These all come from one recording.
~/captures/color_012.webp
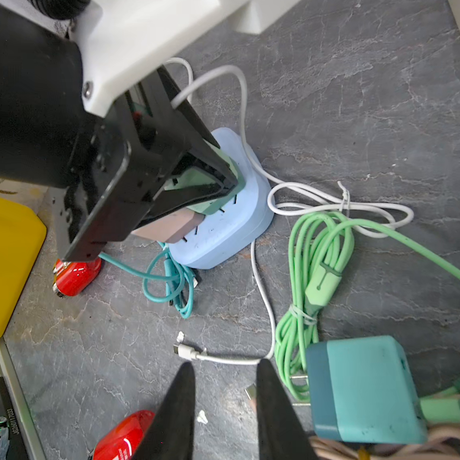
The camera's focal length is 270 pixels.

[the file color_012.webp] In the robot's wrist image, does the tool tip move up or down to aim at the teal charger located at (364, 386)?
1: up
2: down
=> 2
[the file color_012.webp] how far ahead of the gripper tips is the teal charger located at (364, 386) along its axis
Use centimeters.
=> 1.8 centimetres.
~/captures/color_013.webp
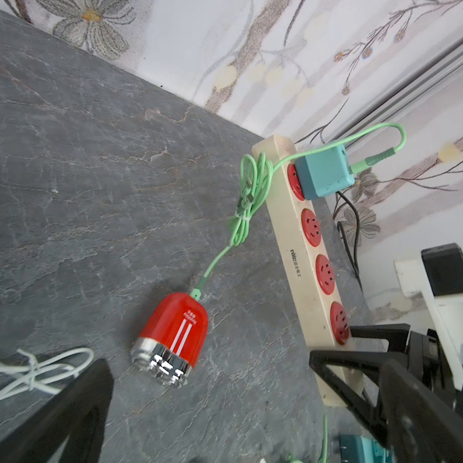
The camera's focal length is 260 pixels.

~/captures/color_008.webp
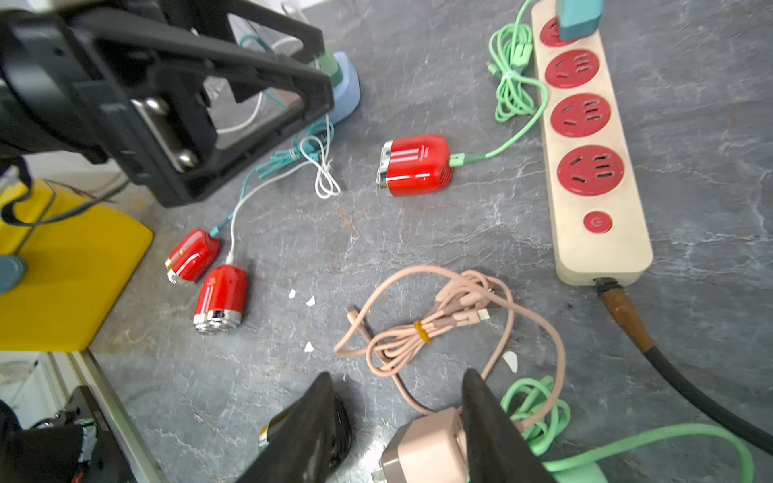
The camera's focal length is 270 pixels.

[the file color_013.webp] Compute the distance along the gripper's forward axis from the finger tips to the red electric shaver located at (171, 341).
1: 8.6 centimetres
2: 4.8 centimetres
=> 1
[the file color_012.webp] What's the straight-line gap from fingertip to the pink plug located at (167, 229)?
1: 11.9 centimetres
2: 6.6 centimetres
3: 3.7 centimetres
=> 1
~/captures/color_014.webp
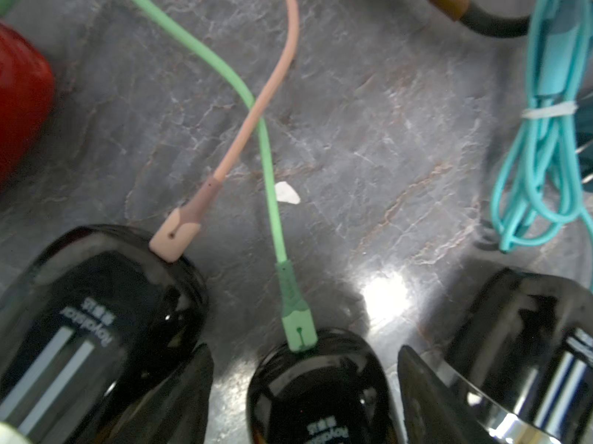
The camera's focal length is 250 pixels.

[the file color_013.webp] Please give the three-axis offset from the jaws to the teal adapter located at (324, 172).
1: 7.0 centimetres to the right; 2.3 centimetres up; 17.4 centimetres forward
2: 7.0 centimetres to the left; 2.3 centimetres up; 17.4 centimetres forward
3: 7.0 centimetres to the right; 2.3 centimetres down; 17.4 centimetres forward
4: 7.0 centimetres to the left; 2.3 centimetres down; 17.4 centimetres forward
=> 1
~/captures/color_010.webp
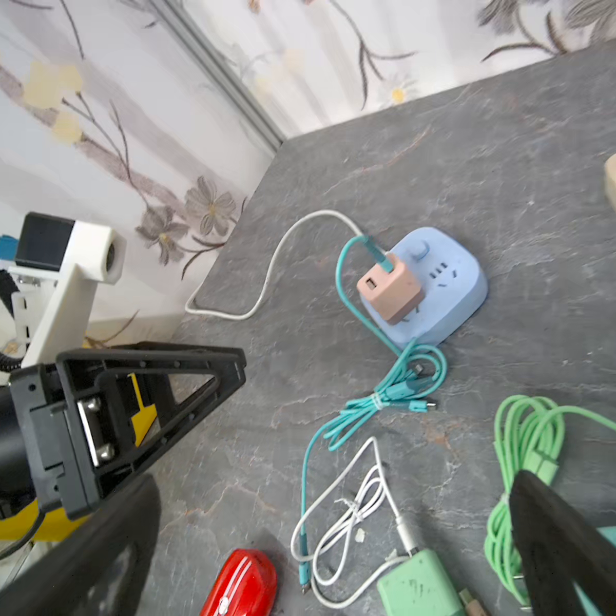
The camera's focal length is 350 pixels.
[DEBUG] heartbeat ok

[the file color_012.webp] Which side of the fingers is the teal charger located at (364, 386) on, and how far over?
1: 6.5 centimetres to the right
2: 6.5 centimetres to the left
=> 1
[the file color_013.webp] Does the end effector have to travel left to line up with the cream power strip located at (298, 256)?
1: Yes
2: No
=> 2
